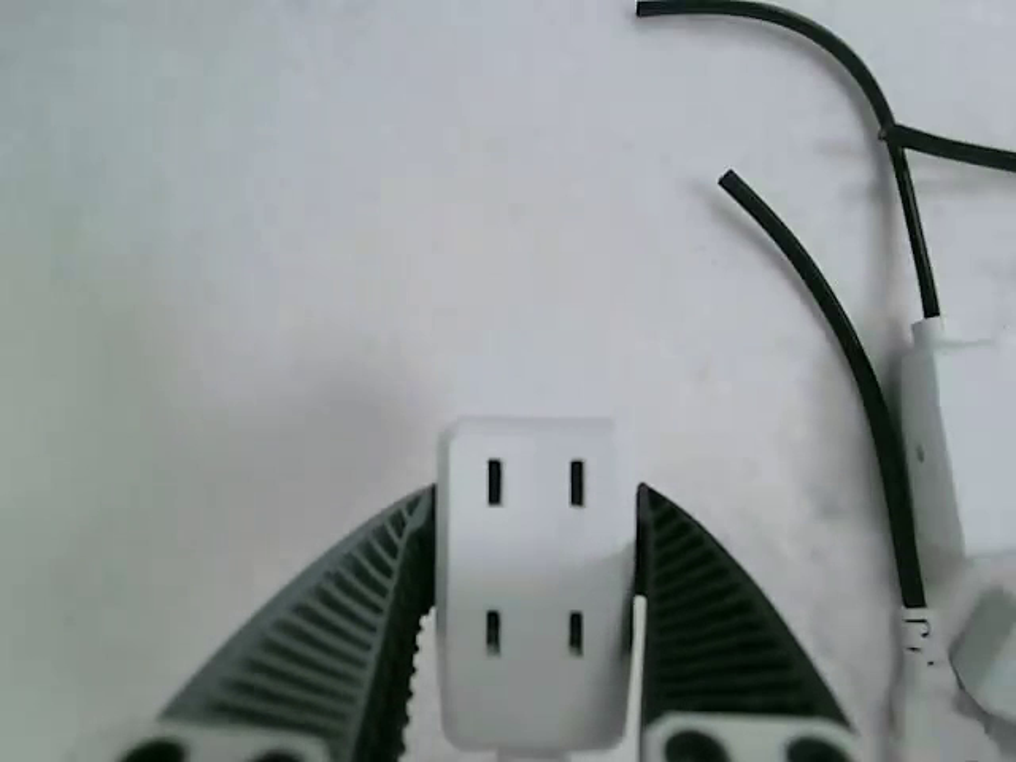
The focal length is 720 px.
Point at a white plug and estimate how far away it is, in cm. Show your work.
Location: (534, 507)
Endpoints: (437, 587), (631, 587)
Span in the image = 631 - 437 = 194 px
Actual span ≈ 2.8 cm
Distance from the camera = focal length * actual span / span in the image = 720 * 2.8 / 194 = 10.4 cm
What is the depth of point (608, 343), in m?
0.170
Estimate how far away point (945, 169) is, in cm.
15.5
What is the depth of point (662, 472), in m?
0.174
